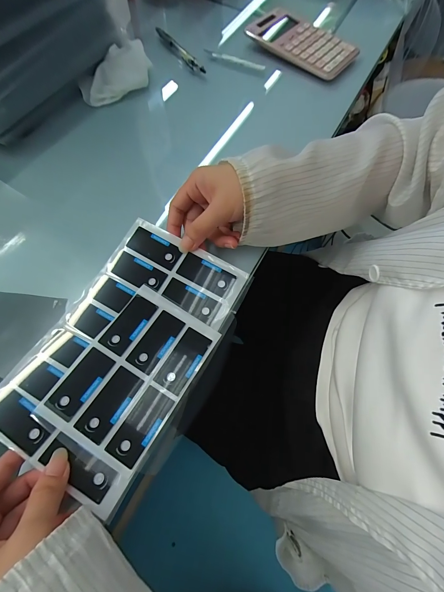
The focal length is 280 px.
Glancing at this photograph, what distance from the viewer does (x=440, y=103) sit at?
273 mm

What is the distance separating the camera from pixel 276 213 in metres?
0.271

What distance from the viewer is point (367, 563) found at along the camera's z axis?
0.730 feet

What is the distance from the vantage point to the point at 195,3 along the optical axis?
0.556 m

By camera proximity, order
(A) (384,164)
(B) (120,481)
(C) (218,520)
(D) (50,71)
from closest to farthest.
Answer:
(B) (120,481)
(A) (384,164)
(D) (50,71)
(C) (218,520)

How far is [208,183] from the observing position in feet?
0.895

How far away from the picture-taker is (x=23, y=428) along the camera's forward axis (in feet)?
0.740

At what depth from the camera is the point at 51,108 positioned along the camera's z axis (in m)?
0.386

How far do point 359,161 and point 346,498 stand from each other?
31.2cm

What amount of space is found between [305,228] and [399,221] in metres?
0.129

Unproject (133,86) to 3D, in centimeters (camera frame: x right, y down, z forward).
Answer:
(-13.3, -31.3, 41.3)

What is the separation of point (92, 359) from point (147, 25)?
0.691 meters

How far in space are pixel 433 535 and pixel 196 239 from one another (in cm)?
27.4

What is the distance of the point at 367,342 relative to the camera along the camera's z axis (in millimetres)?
266

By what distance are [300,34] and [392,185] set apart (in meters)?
0.355

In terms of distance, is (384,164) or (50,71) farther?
(50,71)

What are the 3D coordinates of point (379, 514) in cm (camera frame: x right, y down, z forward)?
(11.0, 15.3, 19.2)

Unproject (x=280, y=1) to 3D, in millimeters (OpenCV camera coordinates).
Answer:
(132, -665, 624)

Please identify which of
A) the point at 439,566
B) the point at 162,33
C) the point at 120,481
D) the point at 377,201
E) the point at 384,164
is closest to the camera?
the point at 439,566

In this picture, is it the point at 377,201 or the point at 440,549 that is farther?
the point at 377,201

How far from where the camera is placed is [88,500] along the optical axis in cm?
20.7

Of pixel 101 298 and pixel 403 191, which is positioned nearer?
pixel 101 298

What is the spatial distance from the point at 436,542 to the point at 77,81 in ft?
2.032
